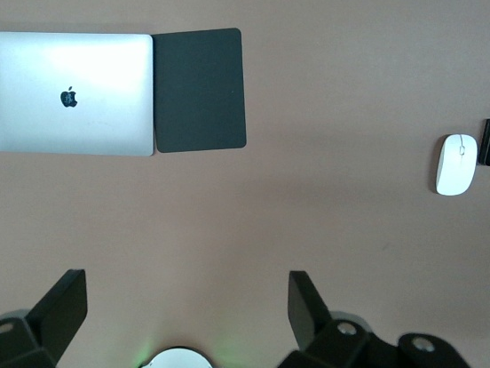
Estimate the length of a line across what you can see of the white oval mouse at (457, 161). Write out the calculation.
Physical size ≈ 11.1 cm
Edge pixels: (451, 195), (462, 134)
Size in pixels = √((462 - 451)² + (195 - 134)²) = 62 px
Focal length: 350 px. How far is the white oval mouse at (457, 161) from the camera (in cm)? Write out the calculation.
Depth = focal length · physical size / size in pixels = 350 · 11.1 / 62 = 62.7 cm
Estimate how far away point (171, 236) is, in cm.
66.9
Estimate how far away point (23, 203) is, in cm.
66.3
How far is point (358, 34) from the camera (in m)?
0.584
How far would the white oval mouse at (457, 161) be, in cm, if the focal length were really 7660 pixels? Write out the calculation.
Depth = focal length · physical size / size in pixels = 7660 · 11.1 / 62 = 1371.4 cm
